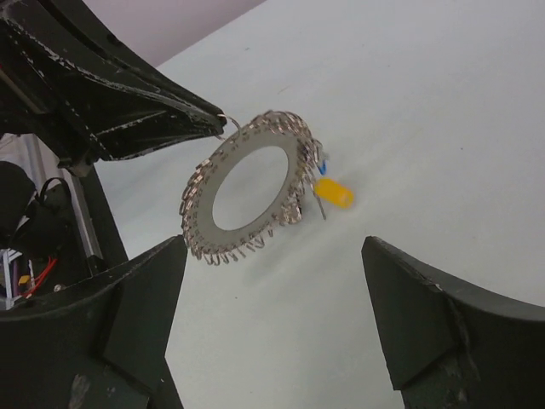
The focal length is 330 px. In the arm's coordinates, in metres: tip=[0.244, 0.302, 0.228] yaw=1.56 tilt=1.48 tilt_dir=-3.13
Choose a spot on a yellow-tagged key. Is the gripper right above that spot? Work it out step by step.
Yellow-tagged key: at (328, 189)
Going straight down, the gripper lands at: (328, 342)
Error right in the image ≈ 0.017 m
Error up in the image ≈ 0.156 m
Image right, in the arm's axes = (cos(yaw), sin(yaw)) = (cos(1.56), sin(1.56)) = (0.011, 1.000)
Image up, in the arm's axes = (-sin(yaw), cos(yaw)) = (-1.000, 0.011)
Move = error right * image right + error up * image up = 0.017 * (0.011, 1.000) + 0.156 * (-1.000, 0.011) = (-0.156, 0.019) m
Goal = tip + move = (0.244, 0.302) + (-0.156, 0.019) = (0.088, 0.321) m
Length of the move = sqrt((-0.156)^2 + 0.019^2) = 0.157 m
Lined up (within 0.02 m)? 0.157 >= 0.02, so no
